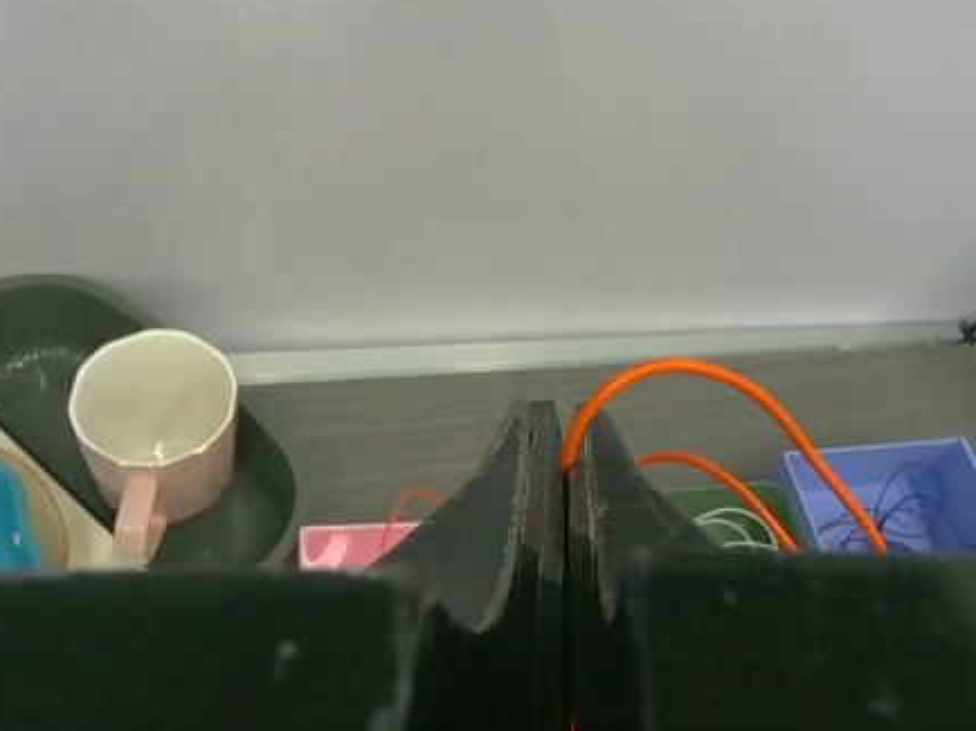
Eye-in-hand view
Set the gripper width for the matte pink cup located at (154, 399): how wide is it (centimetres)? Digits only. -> 8.0
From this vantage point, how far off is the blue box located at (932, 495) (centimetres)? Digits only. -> 70.8
